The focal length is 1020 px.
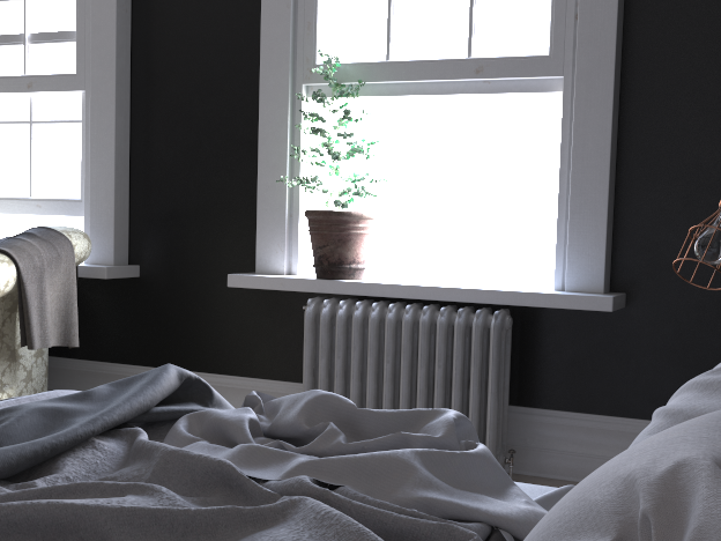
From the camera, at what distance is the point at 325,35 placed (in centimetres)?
528

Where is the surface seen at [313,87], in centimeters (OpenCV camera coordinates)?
(-24, -95, 535)

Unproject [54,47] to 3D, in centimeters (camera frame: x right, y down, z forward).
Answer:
(-178, -129, 603)

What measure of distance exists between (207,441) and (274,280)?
2.89m

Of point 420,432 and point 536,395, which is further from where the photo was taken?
point 536,395

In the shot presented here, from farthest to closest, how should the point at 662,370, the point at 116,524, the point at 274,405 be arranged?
the point at 662,370 → the point at 274,405 → the point at 116,524

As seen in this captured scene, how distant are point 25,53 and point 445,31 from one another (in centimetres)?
263

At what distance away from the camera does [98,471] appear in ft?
7.16

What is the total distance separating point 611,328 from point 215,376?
7.29ft

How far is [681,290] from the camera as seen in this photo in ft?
15.3

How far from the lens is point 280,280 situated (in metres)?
5.20

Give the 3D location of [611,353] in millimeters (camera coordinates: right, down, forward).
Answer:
(1182, 389, 4798)

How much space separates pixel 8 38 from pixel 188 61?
1.24 m

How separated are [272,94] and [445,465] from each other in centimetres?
367

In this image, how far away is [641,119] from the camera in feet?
15.5

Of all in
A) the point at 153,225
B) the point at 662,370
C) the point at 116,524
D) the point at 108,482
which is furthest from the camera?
the point at 153,225

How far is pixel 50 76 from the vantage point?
19.7 ft

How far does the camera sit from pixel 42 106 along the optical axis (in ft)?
20.2

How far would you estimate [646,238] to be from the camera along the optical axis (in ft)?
15.5

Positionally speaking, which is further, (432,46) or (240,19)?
(240,19)

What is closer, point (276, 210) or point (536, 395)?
point (536, 395)

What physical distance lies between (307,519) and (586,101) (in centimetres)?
342

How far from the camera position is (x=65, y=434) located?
2.18 metres
